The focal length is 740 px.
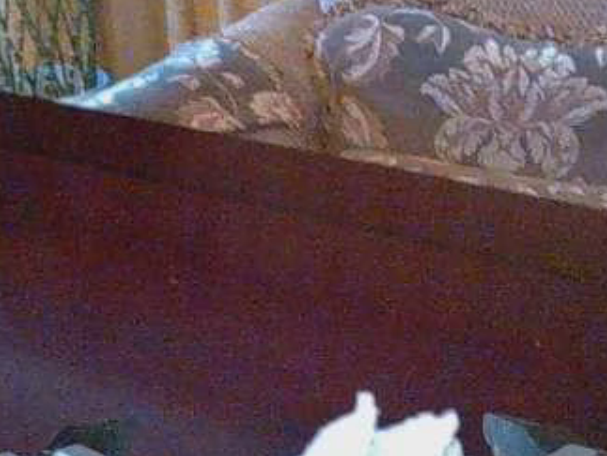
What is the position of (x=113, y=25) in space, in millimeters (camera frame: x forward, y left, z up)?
(2574, 664, 709)

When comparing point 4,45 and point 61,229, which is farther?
point 4,45

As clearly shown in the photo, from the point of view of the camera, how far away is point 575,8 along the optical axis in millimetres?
1374

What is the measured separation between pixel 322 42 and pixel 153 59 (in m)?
1.315

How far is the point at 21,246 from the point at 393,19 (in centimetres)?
108.8

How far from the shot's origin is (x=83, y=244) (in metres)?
0.379

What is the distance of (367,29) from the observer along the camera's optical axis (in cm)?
135.3

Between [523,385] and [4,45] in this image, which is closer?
[523,385]

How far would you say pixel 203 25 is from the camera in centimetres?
244.3

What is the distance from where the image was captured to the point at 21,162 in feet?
1.515

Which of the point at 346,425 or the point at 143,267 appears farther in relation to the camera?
the point at 143,267

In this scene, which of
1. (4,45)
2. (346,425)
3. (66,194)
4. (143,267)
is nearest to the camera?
(346,425)

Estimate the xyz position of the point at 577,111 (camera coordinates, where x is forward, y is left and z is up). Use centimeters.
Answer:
(125.5, -45.8, 19.4)

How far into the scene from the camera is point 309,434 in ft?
0.875

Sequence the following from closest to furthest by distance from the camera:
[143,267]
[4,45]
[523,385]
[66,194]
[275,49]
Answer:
1. [523,385]
2. [143,267]
3. [66,194]
4. [275,49]
5. [4,45]

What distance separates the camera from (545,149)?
1.286 meters

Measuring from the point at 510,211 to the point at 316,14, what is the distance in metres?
1.250

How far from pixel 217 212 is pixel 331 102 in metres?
1.025

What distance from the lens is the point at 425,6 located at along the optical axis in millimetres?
1357

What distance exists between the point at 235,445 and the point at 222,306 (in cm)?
8.2

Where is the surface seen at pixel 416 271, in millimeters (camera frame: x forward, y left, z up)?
(355, -54, -21)

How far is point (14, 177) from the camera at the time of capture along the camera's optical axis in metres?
0.444

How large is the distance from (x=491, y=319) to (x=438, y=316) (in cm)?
2.3
